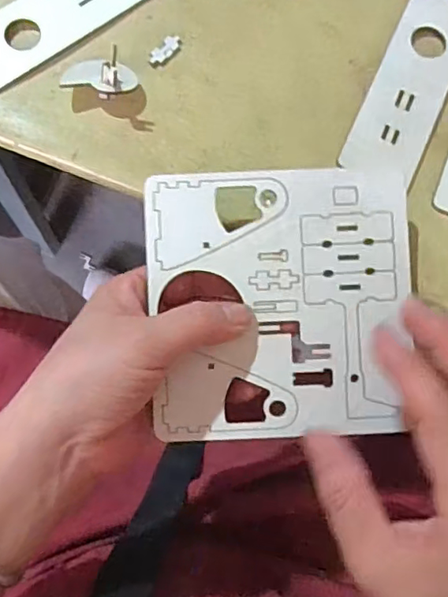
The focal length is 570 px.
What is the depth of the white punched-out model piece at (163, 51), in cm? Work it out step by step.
Edge pixels: (150, 65), (180, 37)
Actual size ≈ 2.6 cm
Size in pixels = √((180 - 150)² + (65 - 37)²) = 41 px
Depth = focal length × actual size / size in pixels = 570 × 2.6 / 41 = 36.1 cm
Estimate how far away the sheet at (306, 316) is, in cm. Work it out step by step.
Edge pixels: (277, 171), (277, 438)
Actual size ≈ 14.5 cm
Size in pixels = 438 - 171 = 267 px
Depth = focal length × actual size / size in pixels = 570 × 14.5 / 267 = 31.0 cm
